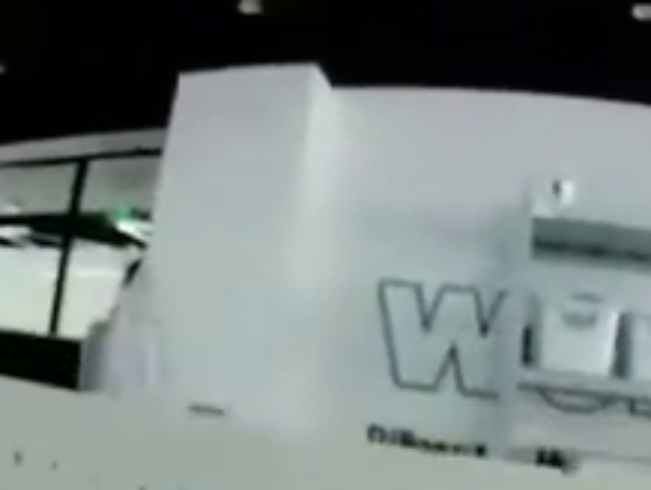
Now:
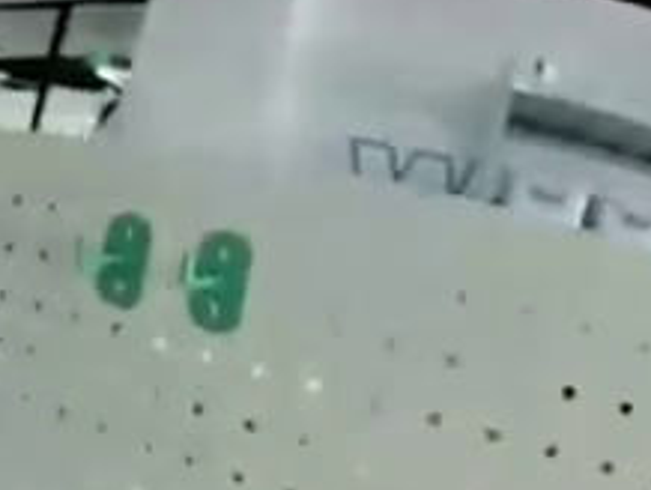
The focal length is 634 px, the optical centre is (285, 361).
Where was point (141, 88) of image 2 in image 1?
[164, 245]
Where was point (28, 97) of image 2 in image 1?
[52, 252]
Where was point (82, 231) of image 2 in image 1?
out of view
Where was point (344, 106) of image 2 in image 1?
[367, 249]
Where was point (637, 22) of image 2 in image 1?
[644, 123]
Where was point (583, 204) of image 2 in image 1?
[615, 325]
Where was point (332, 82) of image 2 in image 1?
[353, 225]
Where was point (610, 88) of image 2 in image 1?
[626, 196]
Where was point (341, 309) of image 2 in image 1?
out of view
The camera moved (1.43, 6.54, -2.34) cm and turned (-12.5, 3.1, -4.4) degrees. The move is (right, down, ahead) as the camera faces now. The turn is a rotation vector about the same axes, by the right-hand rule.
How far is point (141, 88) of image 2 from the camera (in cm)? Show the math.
Same point in image 1: (164, 245)
Lens distortion: too large to triangulate
Estimated depth: about 264.5 cm
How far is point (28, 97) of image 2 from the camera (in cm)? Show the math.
Same point in image 1: (52, 252)
Lens distortion: too large to triangulate
Estimated depth: about 362.0 cm
